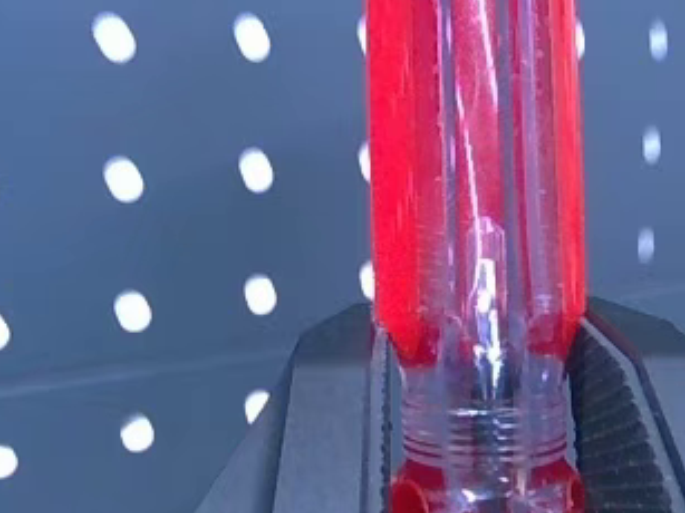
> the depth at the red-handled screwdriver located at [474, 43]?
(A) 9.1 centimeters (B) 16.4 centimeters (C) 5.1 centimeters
(A)
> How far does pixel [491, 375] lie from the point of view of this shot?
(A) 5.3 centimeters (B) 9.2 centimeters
(B)
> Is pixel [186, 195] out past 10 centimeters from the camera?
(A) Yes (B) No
(A)
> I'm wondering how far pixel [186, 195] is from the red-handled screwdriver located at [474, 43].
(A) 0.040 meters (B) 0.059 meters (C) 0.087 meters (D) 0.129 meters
(C)
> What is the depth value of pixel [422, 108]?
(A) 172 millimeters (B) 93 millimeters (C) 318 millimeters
(B)
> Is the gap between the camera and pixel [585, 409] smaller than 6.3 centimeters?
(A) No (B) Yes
(A)
